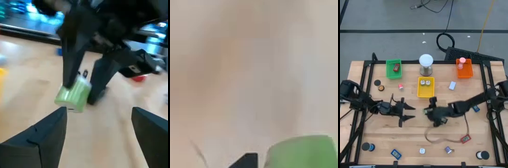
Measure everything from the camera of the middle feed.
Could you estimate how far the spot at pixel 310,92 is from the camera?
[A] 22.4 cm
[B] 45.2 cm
[A]
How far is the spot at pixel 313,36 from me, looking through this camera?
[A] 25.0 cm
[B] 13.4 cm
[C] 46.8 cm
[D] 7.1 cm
[A]
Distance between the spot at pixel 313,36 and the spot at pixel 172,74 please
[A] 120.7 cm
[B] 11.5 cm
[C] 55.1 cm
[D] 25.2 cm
[B]
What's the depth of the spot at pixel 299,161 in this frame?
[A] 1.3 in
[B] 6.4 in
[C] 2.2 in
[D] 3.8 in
[D]
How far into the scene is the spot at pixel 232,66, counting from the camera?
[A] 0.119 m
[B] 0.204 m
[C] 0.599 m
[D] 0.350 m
[B]
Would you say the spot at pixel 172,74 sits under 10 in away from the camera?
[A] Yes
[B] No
[A]
